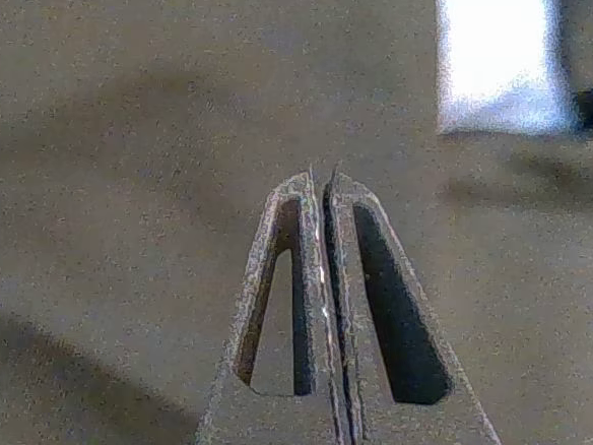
[request] How far does the spot at (552, 76) lie from the point of view of this shot?
[reply] ~0.263m.
[request] How far does the spot at (414, 56) lie from the point of view of this shot?
[reply] ~0.222m.
[request] How far does the spot at (564, 16) lie from the point of view of this shot?
[reply] ~0.267m.
[request] How far does the spot at (534, 288) lie from the point of view of this shot?
[reply] ~0.230m.
